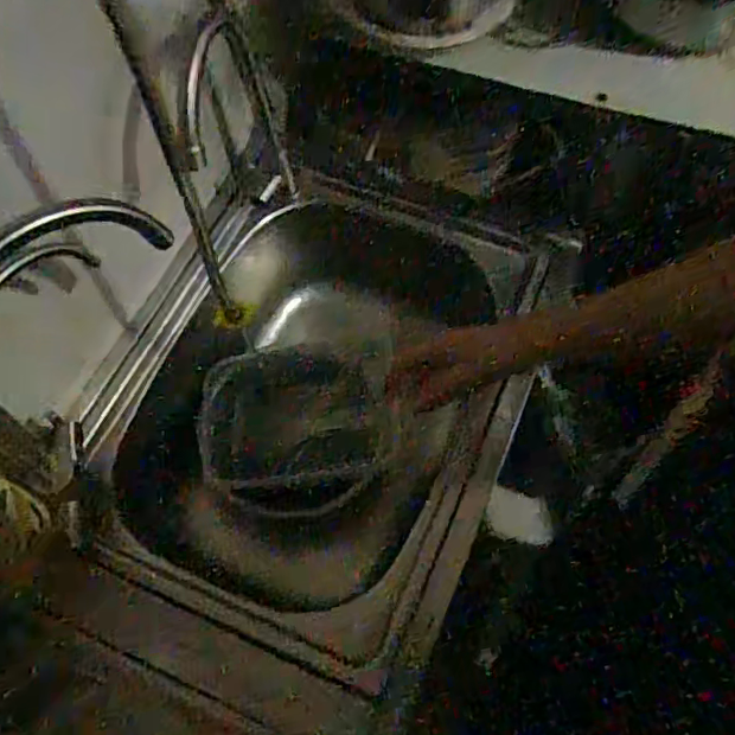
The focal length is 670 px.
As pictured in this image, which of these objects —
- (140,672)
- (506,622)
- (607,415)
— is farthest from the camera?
(607,415)

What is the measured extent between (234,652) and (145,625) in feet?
0.256

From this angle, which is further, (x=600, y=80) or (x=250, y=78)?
(x=250, y=78)

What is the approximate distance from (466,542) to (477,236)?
0.342 meters

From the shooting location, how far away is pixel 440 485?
0.692 metres

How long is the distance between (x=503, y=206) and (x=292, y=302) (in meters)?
0.298

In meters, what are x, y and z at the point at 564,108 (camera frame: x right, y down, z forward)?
(0.194, -0.254, 0.657)

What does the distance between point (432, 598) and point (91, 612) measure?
0.292m

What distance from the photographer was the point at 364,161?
0.775 meters

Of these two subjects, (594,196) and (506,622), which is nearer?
(506,622)

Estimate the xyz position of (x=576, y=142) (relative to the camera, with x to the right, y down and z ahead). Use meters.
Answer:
(0.208, -0.223, 0.665)

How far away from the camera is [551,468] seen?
64.6cm

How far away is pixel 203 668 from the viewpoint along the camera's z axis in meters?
0.552

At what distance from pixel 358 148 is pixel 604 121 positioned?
270mm

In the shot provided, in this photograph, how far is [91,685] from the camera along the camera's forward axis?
0.513m

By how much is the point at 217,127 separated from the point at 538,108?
13.75 inches

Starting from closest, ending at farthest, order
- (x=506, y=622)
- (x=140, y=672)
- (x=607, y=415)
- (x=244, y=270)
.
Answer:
(x=140, y=672) → (x=506, y=622) → (x=607, y=415) → (x=244, y=270)

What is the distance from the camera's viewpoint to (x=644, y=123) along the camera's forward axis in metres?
0.635

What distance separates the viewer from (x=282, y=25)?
678mm

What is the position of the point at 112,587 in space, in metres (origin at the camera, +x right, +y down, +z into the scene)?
(-0.216, 0.186, 0.567)

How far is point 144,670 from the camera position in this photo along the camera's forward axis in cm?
53.9

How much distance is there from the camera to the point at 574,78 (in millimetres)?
644

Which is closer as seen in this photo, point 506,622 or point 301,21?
point 506,622
